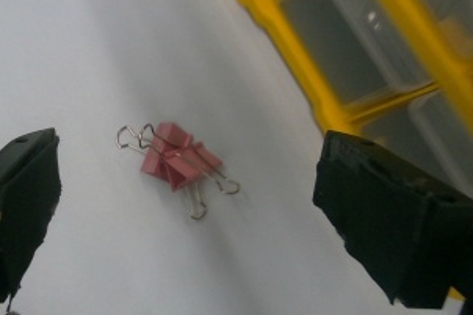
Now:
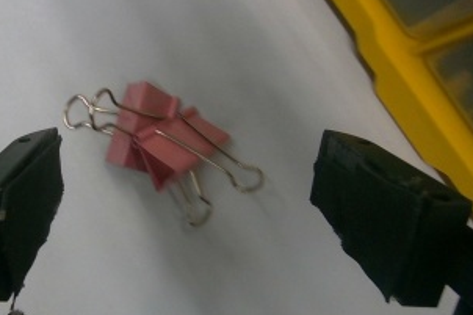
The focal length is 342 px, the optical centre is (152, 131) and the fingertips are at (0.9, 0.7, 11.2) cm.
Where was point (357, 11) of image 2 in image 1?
[313, 92]
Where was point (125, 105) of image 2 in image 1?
[159, 135]
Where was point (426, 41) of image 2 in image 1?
[355, 114]
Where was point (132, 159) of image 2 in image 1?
[158, 170]
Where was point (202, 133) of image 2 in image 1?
[205, 159]
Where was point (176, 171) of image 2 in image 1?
[187, 178]
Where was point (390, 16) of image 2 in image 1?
[332, 97]
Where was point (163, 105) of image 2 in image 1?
[182, 138]
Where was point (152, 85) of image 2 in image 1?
[176, 125]
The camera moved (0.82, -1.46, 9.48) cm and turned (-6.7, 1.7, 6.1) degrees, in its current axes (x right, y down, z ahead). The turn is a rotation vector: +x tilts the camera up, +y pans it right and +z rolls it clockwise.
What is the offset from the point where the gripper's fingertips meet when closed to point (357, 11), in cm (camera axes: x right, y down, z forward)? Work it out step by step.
In image 1: (313, 92)
Lens distortion: small
With the camera's turn undone = (313, 92) rotated by (6.7, -1.7, -6.1) degrees = (297, 35)
Parallax in x = 297 - 357 = -60 px
Pixels from centre = 297 - 152 = 145 px
Depth = (focal length * move right - pixels from centre * move ahead) / parallax = (342 * 0.82 - 145 * 9.48) / (-60) = (280.44 - 1374.6) / (-60) = -1094.16 / (-60) = 18.2 cm
Right of the camera = (x - centre x) * depth / focal length = (357 - 152) * 18.2 / 342 = 10.9 cm
Down from the camera = (y - centre y) * depth / focal length = (11 - 131) * 18.2 / 342 = -6.4 cm
From the fingertips = (right, down, depth) - fingertips = (10.9, -6.4, 18.2) - (0.9, 0.7, 11.2) = (10.0, -7.1, 7.0) cm
Is that point where the fingertips would close? no
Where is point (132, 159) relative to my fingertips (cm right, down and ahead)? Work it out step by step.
In image 1: (158, 170)
Lens distortion: small
With the camera's turn undone = (158, 170) rotated by (6.7, -1.7, -6.1) degrees = (150, 130)
Parallax in y = 130 - 159 = -29 px
Pixels from centre = 130 - 131 = -1 px
Depth = (focal length * move down - pixels from centre * move ahead) / parallax = (342 * (-1.46) - (-1) * 9.48) / (-29) = (-499.32 - (-9.48)) / (-29) = -489.84 / (-29) = 16.9 cm
Right of the camera = (x - centre x) * depth / focal length = (132 - 152) * 16.9 / 342 = -1.0 cm
Down from the camera = (y - centre y) * depth / focal length = (159 - 131) * 16.9 / 342 = 1.4 cm
From the fingertips = (right, down, depth) - fingertips = (-1.0, 1.4, 16.9) - (0.9, 0.7, 11.2) = (-1.9, 0.7, 5.7) cm
Is that point where the fingertips would close? no
